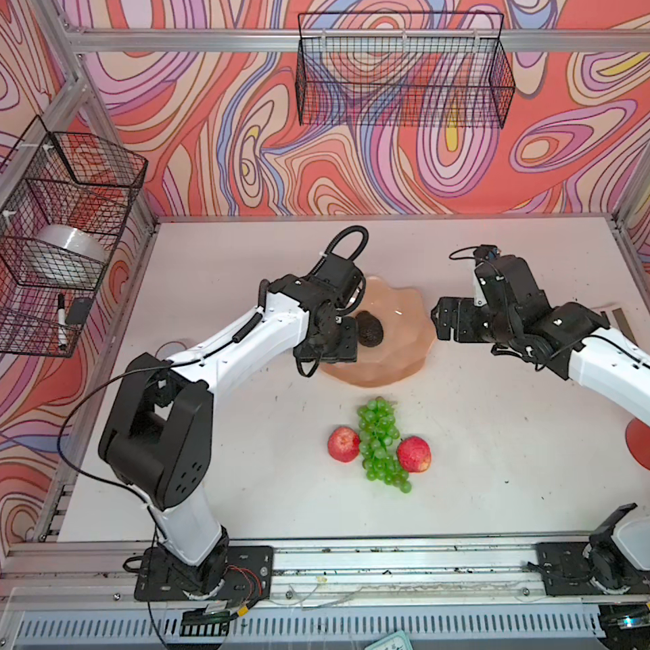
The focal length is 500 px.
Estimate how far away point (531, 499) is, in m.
0.828
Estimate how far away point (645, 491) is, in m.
0.831
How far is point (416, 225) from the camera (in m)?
1.240
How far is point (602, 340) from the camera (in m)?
0.527
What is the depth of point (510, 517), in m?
0.838
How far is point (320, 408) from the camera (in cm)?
92.2
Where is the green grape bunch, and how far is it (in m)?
(378, 428), 0.845 m
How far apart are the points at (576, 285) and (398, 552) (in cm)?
68.0
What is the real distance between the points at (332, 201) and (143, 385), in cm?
83.5
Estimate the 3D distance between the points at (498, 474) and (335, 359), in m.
0.347
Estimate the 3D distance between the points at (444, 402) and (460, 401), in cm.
3.4
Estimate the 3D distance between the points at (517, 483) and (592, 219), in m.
0.728
